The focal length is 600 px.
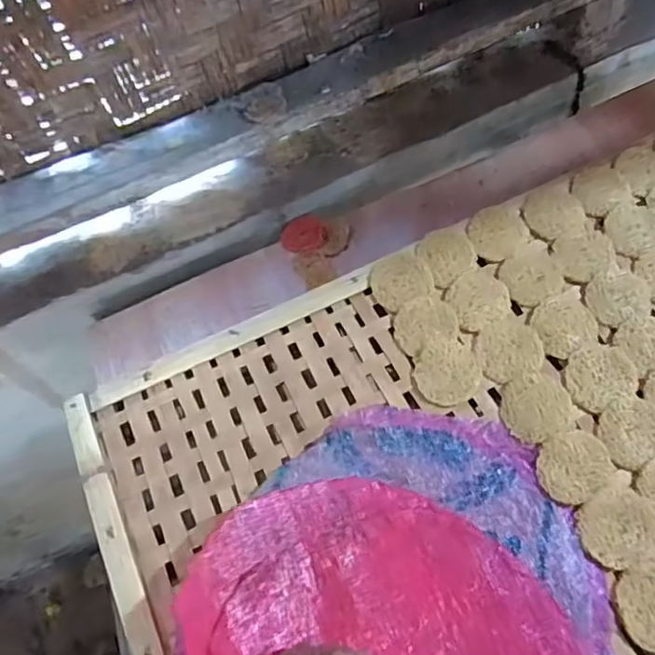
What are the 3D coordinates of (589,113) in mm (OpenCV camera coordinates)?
(425, -348, 900)

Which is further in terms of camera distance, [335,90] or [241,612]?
[335,90]

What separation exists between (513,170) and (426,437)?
1.459ft

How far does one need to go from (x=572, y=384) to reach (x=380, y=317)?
0.789ft

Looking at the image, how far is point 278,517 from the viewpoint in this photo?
0.638 m

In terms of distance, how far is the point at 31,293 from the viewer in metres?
0.836

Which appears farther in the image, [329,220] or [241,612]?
[329,220]

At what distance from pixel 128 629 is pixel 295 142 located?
2.093 ft

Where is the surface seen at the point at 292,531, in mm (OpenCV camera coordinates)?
(-32, 205, 633)

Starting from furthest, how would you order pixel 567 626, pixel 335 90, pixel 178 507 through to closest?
pixel 335 90 > pixel 178 507 > pixel 567 626

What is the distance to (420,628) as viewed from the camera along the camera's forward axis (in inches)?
23.23

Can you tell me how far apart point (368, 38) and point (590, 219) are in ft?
1.319

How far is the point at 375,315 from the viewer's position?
74.1 centimetres

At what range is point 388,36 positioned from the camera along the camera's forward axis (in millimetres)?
829

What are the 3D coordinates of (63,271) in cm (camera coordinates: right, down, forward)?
(-34.4, -7.7, 83.6)

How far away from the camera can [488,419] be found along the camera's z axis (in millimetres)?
666

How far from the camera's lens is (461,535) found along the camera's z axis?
2.006ft

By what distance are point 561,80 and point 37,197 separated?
0.733m

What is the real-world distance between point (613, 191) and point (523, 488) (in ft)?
1.342

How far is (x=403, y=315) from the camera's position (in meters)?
0.727

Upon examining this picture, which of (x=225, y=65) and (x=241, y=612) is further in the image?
(x=225, y=65)

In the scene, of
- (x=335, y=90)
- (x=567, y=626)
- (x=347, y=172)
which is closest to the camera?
(x=567, y=626)

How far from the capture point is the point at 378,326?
0.734 meters
